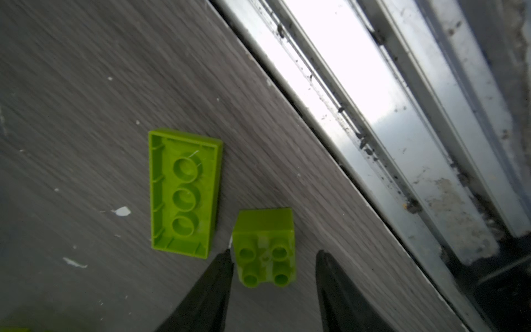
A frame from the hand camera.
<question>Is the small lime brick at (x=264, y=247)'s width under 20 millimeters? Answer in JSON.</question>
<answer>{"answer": false}</answer>
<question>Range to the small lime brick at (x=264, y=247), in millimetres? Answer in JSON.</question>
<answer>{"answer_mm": 94}</answer>
